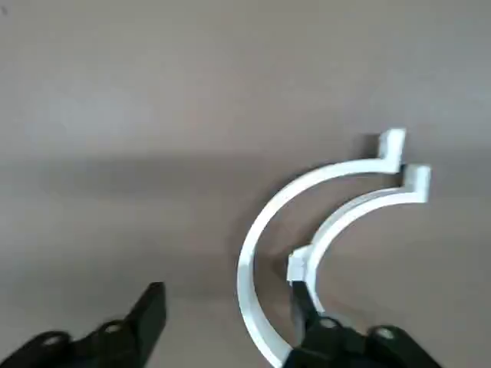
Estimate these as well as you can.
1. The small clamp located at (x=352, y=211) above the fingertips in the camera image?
Yes
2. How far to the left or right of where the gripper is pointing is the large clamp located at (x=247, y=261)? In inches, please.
Right 0.4 in
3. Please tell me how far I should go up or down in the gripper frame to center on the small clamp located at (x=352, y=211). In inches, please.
Up 1.4 in
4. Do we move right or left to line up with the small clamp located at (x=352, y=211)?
Right
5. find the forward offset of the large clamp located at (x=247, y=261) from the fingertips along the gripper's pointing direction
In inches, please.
1.5 in
